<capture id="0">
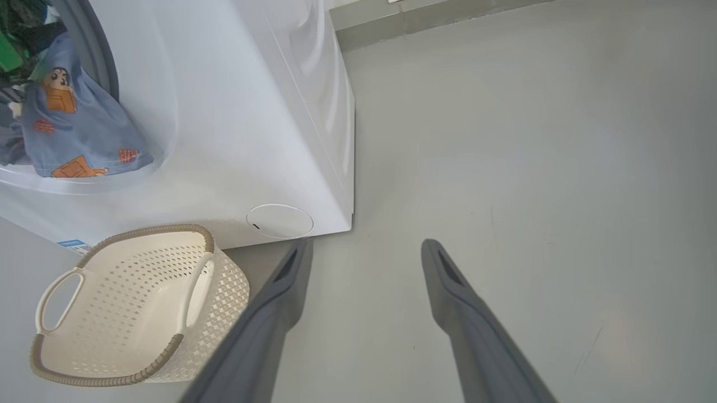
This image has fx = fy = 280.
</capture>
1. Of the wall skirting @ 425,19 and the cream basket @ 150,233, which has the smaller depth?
cream basket
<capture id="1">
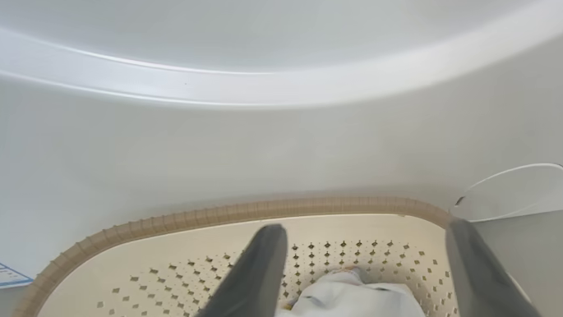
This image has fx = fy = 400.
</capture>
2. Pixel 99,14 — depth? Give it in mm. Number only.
189
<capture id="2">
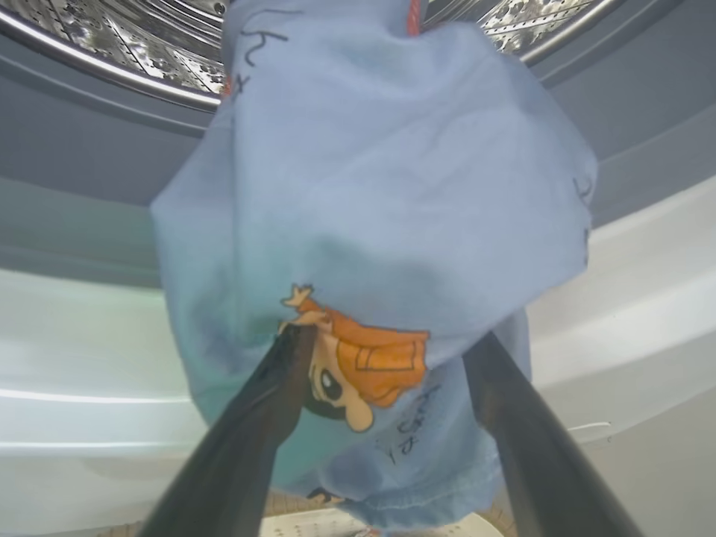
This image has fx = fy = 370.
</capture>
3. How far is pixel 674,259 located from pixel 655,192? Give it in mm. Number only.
52
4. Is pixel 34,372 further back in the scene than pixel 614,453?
No.
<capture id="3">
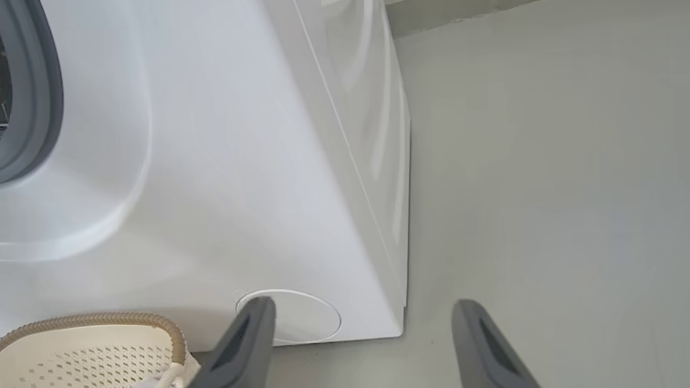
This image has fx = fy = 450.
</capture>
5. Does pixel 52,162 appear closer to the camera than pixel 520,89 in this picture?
Yes.
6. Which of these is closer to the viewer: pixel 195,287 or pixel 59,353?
pixel 195,287
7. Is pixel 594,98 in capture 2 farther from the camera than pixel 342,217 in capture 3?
No.
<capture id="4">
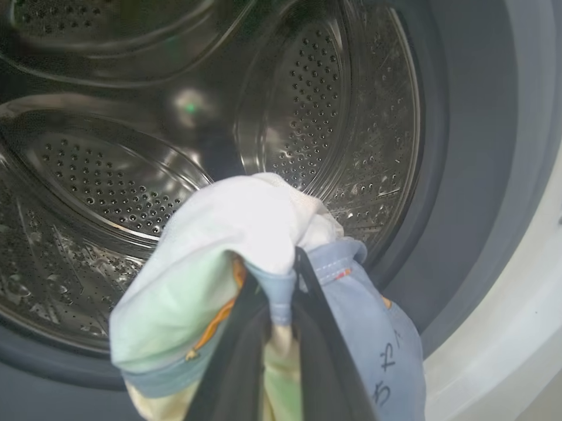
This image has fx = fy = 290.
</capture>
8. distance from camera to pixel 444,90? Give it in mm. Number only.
144
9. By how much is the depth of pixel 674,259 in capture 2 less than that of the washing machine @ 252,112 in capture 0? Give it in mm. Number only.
164
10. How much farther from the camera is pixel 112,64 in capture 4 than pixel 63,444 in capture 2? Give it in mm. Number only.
213
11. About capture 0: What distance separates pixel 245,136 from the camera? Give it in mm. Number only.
312
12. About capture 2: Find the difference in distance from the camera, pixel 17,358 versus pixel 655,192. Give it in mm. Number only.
23
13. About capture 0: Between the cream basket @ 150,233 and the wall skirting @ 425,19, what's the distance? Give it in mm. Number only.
921
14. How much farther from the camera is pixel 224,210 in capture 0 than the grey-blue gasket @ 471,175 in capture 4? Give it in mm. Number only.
283
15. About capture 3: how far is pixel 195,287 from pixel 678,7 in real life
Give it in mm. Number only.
862
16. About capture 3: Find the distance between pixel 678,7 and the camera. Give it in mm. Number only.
742
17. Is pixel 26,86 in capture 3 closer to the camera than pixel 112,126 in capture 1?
No.
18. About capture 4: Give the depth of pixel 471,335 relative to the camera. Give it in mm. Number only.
192
